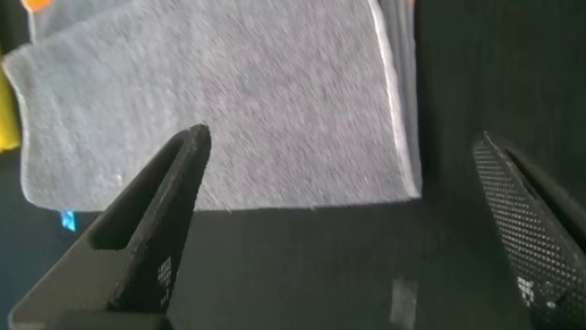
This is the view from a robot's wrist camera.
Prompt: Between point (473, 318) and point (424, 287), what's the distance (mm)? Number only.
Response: 29

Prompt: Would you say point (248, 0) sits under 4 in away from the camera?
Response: no

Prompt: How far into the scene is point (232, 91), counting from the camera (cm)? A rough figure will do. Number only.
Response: 23

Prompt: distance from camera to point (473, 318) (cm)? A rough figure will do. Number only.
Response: 19

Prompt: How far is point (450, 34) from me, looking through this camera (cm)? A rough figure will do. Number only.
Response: 18

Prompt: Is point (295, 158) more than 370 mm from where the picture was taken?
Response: no

